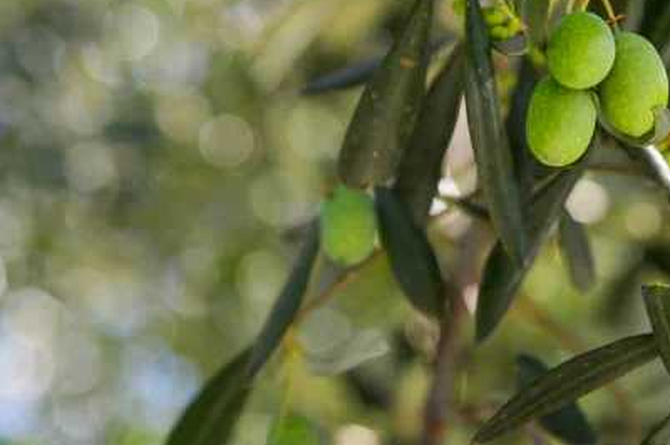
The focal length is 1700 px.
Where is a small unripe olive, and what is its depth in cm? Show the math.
Position in the image: (633, 86)
Endpoints: (630, 134), (639, 35)
Size in the image = √((639 − 630)² + (134 − 35)²) = 99 px
Real size ≈ 1.9 cm
Depth = focal length × real size / size in the image = 1700 × 1.9 / 99 = 32.6 cm
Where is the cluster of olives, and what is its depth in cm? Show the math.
Position in the image: (585, 72)
Endpoints: (533, 153), (640, 35)
Size in the image = √((640 − 533)² + (153 − 35)²) = 159 px
Real size ≈ 3.0 cm
Depth = focal length × real size / size in the image = 1700 × 3.0 / 159 = 32.1 cm
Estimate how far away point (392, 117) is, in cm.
37.8
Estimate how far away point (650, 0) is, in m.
0.422
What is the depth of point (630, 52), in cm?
32.3
